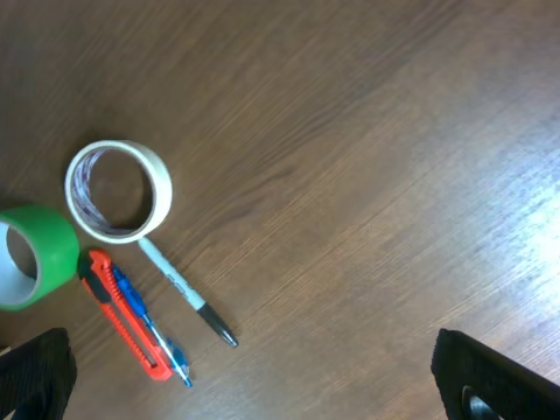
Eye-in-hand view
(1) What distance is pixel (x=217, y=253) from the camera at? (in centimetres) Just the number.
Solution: 34.6
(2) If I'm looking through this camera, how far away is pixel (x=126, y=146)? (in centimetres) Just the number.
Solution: 30.8
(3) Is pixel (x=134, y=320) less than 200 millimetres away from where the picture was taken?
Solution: No.
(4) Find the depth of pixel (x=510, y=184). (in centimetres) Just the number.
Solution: 30.8
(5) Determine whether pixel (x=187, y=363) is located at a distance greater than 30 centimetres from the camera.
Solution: Yes.
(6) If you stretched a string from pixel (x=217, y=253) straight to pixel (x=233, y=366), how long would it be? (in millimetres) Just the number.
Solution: 116
